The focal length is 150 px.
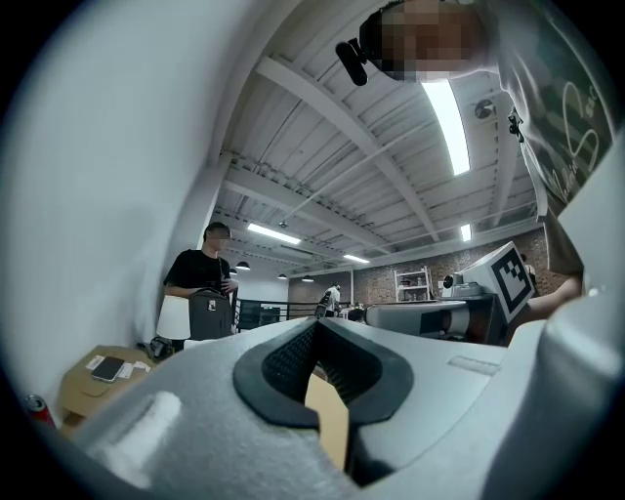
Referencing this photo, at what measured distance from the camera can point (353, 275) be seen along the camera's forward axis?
5.541 m

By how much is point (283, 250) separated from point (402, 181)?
3790 millimetres

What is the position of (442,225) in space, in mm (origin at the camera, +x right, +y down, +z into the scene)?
(3497, -627, 3223)

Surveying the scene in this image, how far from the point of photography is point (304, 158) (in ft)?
6.289

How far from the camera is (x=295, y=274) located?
19.329 feet

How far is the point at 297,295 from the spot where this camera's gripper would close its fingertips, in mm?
6159

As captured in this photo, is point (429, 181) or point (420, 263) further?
point (420, 263)

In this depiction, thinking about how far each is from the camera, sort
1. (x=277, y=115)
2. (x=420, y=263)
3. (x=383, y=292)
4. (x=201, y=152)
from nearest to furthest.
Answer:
(x=201, y=152) → (x=277, y=115) → (x=420, y=263) → (x=383, y=292)

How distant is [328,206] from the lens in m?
3.044

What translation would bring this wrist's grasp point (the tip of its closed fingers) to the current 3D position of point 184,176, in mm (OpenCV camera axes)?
(-1067, -643, 794)

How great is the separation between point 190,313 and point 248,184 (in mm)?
2009

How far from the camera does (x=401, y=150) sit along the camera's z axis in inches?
62.52

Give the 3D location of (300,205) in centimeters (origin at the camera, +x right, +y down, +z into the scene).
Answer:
(-21.5, -69.0, 232.2)

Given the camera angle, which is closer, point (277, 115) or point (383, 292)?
point (277, 115)

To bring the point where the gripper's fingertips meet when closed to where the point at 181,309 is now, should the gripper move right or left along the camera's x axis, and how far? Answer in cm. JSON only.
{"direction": "left", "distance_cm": 59.0}

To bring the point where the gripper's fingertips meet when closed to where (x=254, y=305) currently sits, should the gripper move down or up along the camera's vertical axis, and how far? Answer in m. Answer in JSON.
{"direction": "down", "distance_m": 1.426}

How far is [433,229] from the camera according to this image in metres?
3.080

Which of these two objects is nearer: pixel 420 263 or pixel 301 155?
pixel 301 155

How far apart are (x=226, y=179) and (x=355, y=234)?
2927mm

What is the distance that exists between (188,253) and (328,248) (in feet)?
14.988

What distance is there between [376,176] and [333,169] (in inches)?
27.74

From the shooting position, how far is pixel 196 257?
92.1 centimetres

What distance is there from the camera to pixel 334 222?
3.106 metres

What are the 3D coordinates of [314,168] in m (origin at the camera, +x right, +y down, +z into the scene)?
(0.020, -1.217, 2.085)

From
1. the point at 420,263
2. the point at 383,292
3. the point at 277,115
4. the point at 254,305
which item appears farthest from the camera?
the point at 383,292

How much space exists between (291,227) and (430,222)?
11.241 feet

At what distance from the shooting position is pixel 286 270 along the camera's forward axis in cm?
549.9
